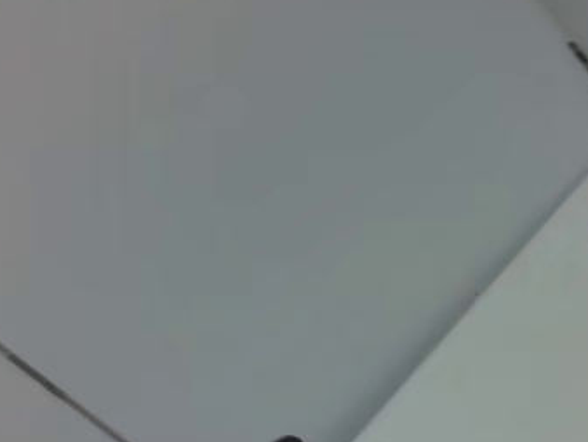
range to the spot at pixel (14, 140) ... 613 mm
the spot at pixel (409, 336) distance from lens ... 723 mm
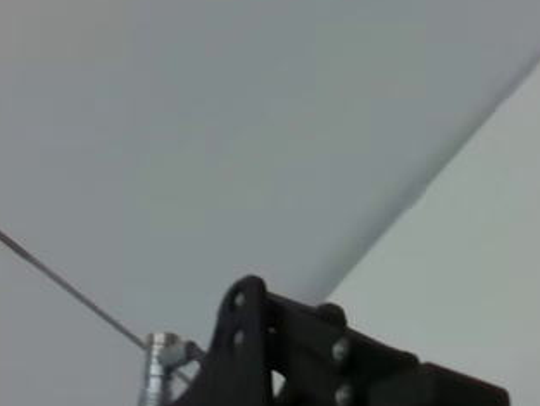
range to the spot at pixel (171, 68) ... 649 mm
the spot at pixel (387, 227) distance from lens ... 738 mm
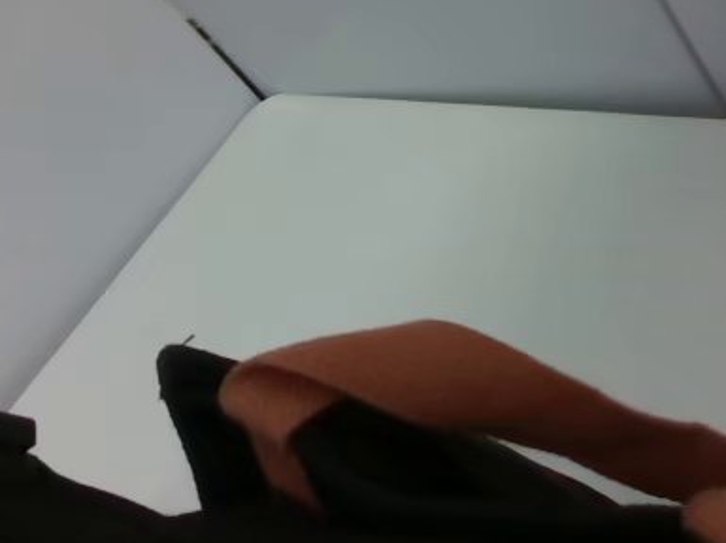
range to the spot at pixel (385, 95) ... 753 mm
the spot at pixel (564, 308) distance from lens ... 534 mm
